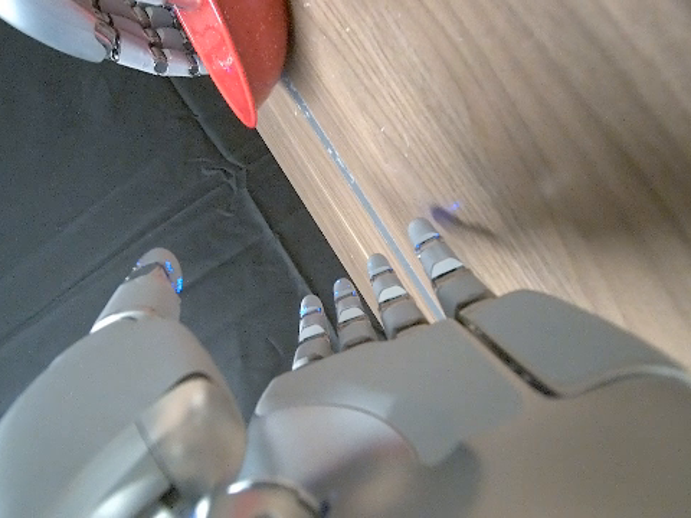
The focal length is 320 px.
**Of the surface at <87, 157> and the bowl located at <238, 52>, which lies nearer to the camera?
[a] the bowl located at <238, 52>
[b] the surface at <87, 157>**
a

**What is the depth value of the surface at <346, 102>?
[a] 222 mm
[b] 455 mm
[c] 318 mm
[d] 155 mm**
a

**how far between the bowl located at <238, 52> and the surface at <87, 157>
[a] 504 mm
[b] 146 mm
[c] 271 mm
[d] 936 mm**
a

